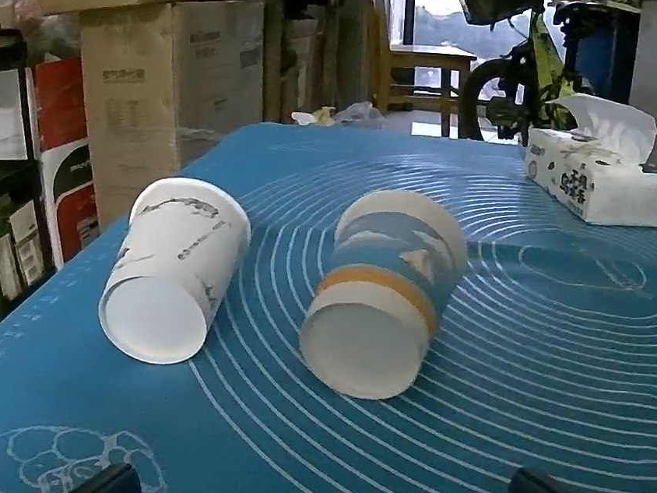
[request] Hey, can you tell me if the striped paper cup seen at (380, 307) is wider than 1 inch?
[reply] yes
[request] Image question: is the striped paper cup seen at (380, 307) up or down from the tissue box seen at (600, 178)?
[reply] down
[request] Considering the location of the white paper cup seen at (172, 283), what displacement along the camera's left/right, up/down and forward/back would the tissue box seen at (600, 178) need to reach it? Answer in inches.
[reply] left by 11.1 inches, down by 4.0 inches, back by 7.1 inches
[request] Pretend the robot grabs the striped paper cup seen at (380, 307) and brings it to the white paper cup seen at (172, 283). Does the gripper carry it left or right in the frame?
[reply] left
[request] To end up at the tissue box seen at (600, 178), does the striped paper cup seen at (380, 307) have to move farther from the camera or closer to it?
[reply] farther
